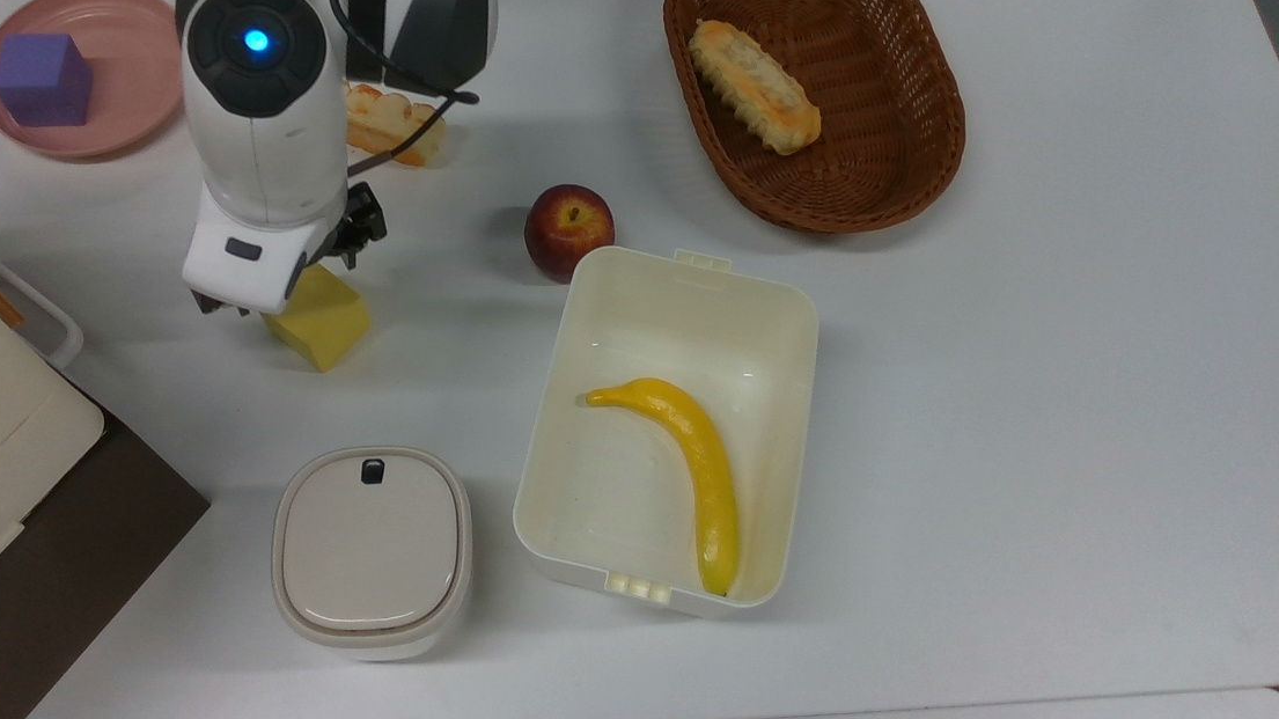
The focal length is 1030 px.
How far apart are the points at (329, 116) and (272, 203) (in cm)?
8.3
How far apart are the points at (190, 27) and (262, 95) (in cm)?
5.1
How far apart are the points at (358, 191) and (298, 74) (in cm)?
24.8
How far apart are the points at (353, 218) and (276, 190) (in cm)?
19.3
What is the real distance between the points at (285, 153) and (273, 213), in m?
0.077
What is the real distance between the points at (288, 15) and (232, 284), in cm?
18.3
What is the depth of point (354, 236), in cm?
81.6
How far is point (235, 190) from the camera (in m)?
0.605
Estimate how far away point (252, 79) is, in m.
0.522
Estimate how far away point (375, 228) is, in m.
0.801
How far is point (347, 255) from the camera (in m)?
0.833
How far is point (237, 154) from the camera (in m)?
0.554
